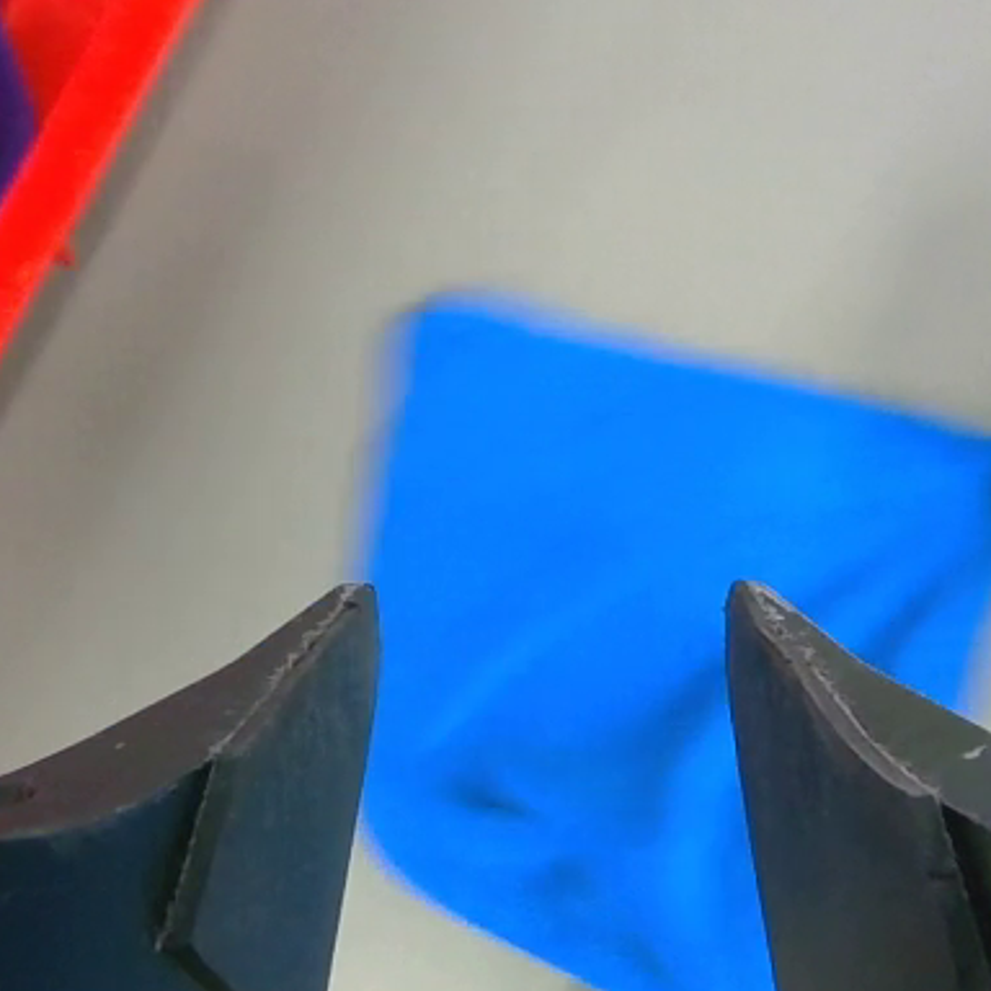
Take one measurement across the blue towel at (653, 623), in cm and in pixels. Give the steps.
True size ≈ 22.7 cm
Edges: (559, 967), (724, 370)
Size in pixels = √((724 − 559)² + (967 − 370)²) = 619 px
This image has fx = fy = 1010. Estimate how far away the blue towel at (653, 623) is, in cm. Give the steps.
Depth = focal length × true size / size in pixels = 1010 × 22.7 / 619 = 37.0 cm
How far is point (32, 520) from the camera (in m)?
0.303
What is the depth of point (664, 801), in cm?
36.4
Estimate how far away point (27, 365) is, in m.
0.305
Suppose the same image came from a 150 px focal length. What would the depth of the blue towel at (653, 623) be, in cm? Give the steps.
Depth = focal length × true size / size in pixels = 150 × 22.7 / 619 = 5.5 cm
